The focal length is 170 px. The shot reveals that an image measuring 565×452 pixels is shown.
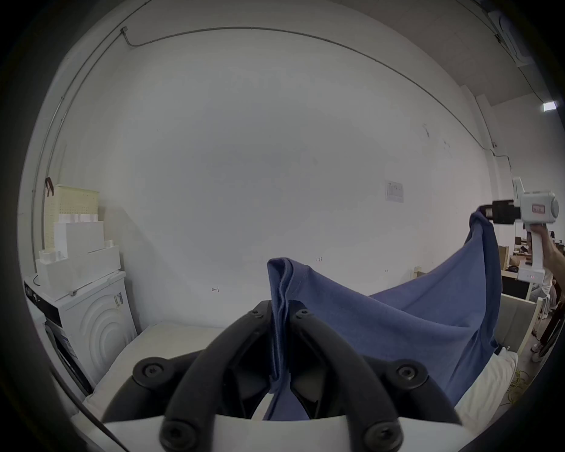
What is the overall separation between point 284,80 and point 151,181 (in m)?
1.189

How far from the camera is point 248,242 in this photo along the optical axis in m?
0.997

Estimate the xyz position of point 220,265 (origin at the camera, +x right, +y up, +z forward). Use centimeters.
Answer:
(-37.1, -23.3, 96.5)

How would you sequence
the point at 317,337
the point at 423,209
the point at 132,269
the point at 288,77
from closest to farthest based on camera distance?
the point at 317,337, the point at 132,269, the point at 288,77, the point at 423,209

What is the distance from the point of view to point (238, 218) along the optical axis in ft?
3.225

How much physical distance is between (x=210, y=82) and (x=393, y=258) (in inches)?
77.74

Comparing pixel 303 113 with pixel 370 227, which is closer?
pixel 303 113

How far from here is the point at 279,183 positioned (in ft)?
3.356

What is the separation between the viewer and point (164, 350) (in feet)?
1.907

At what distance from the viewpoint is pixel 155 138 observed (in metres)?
0.860

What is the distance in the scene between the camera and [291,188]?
1.037m

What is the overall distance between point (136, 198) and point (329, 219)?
1294 mm

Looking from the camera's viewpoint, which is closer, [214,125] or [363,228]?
[214,125]

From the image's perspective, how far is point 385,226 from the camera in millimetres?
1180

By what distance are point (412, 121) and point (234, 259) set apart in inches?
84.31

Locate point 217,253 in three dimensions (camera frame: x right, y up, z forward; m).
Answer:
(-0.382, -0.161, 0.963)

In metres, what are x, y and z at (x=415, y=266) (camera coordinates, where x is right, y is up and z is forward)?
(1.240, -0.371, 1.267)

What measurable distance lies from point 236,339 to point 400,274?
1602mm

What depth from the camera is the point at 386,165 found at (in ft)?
3.860

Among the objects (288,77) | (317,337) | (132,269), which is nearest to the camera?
(317,337)

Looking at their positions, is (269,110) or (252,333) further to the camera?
(269,110)

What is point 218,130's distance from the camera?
942mm

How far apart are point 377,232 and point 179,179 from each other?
140.5cm
